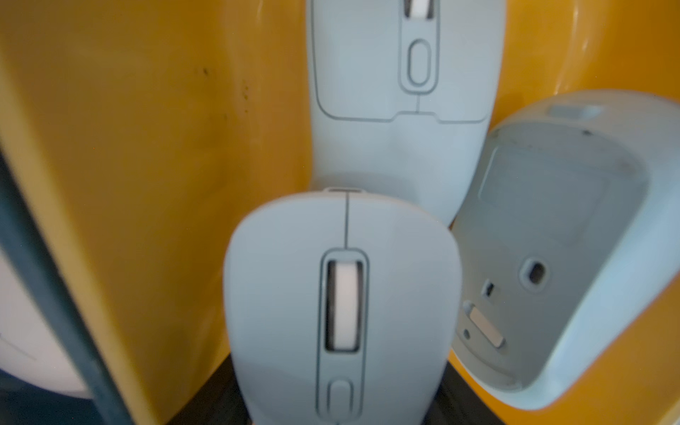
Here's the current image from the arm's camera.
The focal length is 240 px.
If I'm looking through this camera, how far away is the surface at column 537, row 285? Reply in plain English.
=> Estimated at 7.6 cm.
If I'm looking through this camera, how far away is the surface at column 341, row 58? Reply in plain English.
=> Estimated at 6.2 cm.
If I'm looking through this camera, how far away is the surface at column 407, row 134? Reply in plain English.
=> Estimated at 6.6 cm.
If I'm looking through this camera, how far away is the surface at column 617, row 324? Reply in plain English.
=> Estimated at 6.8 cm.
If I'm looking through this camera, how far away is the surface at column 163, row 200? Reply in plain English.
=> Estimated at 6.3 cm.
If I'm looking through this camera, how far away is the surface at column 88, row 196? Reply in plain English.
=> Estimated at 4.4 cm.
What depth would a depth sensor at the camera report for the surface at column 476, row 219? Reply in plain English.
=> The camera is 9.9 cm from the surface at column 476, row 219.
So how far is the surface at column 163, row 200 from the surface at column 88, row 196? Reply in plain English.
=> ~1.9 cm
